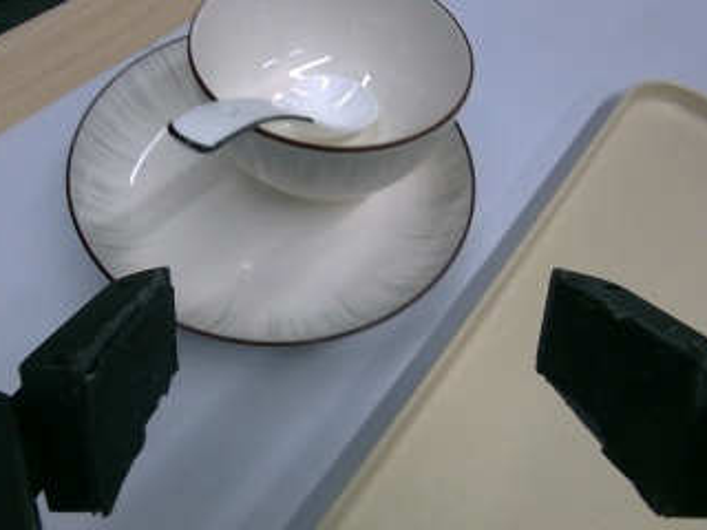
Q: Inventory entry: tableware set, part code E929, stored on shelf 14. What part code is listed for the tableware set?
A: The part code listed is E929.
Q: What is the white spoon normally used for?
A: It is normally used for eating soup or other soft food.
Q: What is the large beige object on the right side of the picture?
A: It is a flat tray with a raised rim and rounded corners.
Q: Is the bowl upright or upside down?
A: Upright
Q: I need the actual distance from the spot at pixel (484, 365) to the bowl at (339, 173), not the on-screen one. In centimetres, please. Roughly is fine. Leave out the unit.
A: 11
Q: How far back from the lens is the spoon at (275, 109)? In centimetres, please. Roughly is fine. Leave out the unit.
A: 17
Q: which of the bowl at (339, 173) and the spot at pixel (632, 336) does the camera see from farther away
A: bowl at (339, 173)
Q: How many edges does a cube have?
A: Twelve edges
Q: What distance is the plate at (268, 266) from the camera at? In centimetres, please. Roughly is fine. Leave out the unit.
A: 22
